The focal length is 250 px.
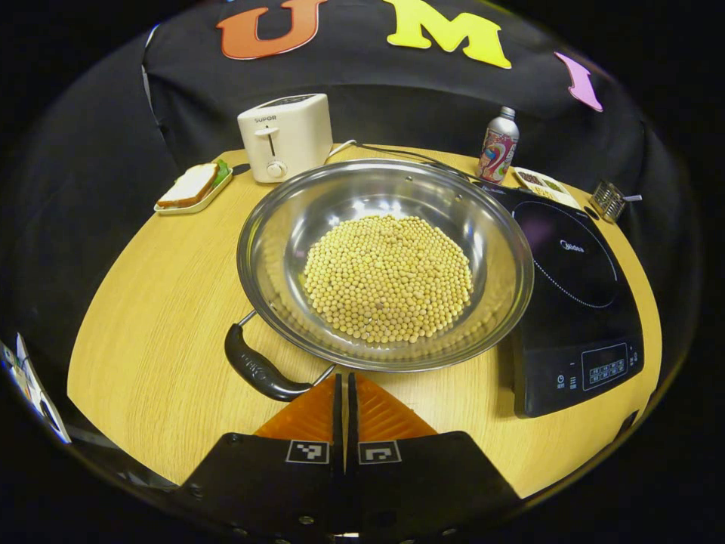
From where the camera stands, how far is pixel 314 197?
25.8cm

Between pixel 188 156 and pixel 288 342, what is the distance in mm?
749

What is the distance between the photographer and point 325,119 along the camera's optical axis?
37.2 centimetres

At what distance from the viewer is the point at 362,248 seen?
0.258 meters

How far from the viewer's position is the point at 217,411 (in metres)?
0.150

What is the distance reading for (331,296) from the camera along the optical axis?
0.221 m

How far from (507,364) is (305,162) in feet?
1.331

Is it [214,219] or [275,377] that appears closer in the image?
[275,377]

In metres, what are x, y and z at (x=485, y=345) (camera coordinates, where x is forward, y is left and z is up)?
(0.130, -0.077, -0.051)

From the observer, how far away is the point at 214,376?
17.2 centimetres

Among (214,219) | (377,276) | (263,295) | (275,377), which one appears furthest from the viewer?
(214,219)

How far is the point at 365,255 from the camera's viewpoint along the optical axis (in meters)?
0.252

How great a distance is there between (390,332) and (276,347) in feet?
0.336

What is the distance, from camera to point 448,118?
49.4cm

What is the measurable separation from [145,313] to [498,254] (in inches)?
16.17

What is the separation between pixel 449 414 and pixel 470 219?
0.225 m

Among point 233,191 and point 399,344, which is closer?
point 399,344

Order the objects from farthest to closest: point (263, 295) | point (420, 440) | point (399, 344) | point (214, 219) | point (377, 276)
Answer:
point (214, 219), point (377, 276), point (399, 344), point (263, 295), point (420, 440)

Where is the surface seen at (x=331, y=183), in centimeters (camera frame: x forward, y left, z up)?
(26.1, 3.5, 11.6)

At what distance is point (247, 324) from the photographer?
21.0cm

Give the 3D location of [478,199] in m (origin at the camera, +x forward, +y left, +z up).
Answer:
(0.236, -0.129, 0.091)

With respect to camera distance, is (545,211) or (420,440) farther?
(545,211)

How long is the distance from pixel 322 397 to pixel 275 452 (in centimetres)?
5.7
